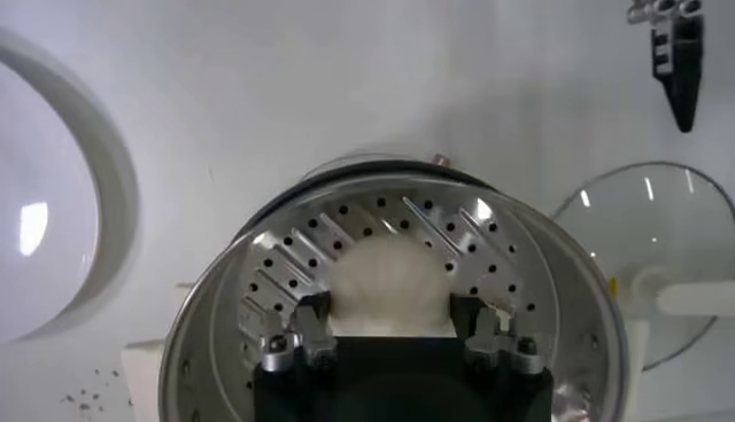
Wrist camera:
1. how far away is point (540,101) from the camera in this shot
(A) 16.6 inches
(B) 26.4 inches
(A)
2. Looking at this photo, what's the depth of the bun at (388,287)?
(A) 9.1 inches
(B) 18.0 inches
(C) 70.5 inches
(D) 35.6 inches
(A)
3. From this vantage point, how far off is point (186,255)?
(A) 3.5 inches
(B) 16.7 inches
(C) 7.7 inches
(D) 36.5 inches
(B)
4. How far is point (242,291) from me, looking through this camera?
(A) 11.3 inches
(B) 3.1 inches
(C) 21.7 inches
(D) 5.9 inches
(A)
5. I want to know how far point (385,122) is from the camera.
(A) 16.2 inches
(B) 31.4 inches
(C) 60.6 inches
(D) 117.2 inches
(A)
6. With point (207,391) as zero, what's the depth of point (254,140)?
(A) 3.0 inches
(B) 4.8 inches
(B)
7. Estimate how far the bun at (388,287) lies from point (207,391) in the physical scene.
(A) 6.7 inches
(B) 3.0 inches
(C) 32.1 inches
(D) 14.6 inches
(A)
